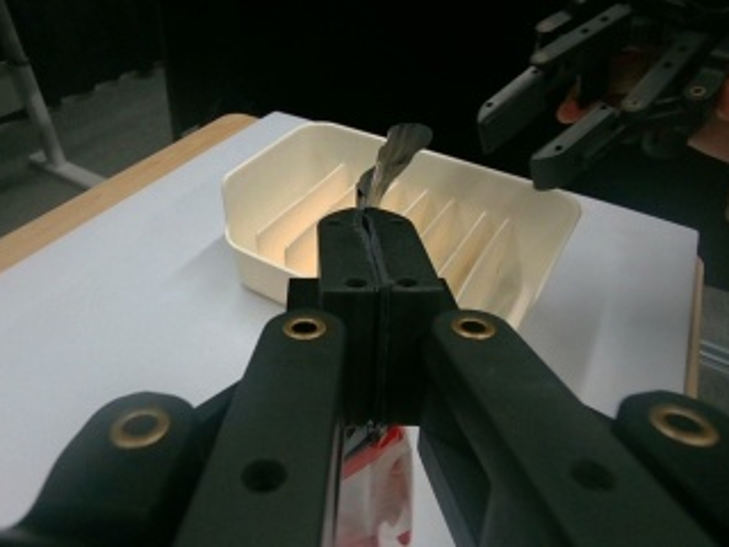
* **the spot at (89, 49) depth (from camera):** 2159 mm
* **deeper object, the spot at (306, 108) vs the spot at (299, 149):** The spot at (306, 108)
* **deeper object, the spot at (547, 233) vs the spot at (55, 495):** The spot at (547, 233)
* **the spot at (591, 203) camera distance:** 525 mm
* **est. distance the spot at (55, 495) to the spot at (89, 49):** 2654 mm
* **the spot at (197, 55) depth estimate:** 1396 mm
